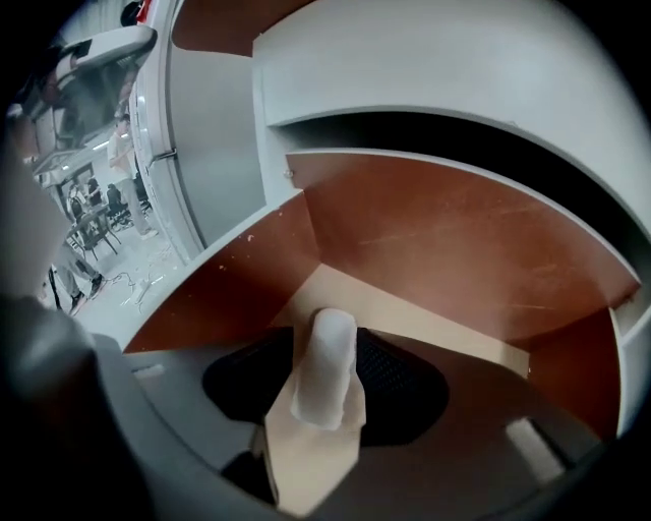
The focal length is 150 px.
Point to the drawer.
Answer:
(427, 239)

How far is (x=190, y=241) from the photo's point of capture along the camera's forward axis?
376 mm

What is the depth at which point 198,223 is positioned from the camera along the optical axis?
1.228 ft

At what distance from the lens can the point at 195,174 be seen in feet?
1.014

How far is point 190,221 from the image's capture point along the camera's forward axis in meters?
0.351

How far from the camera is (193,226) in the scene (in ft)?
1.196
